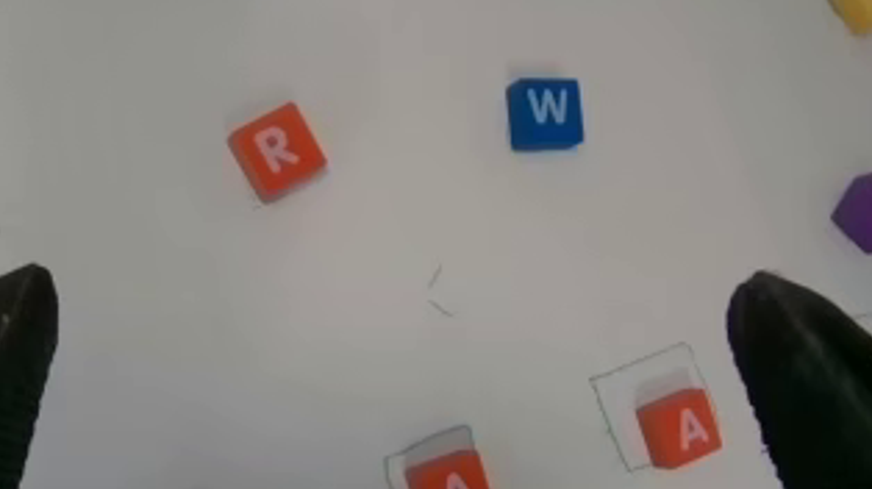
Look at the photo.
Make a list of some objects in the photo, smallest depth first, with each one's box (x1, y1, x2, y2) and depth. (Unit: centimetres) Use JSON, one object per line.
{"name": "red letter cube", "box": [228, 103, 325, 203], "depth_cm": 36.5}
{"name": "blue letter cube", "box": [505, 78, 583, 150], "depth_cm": 40.0}
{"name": "red letter cube", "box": [636, 389, 722, 470], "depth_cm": 40.9}

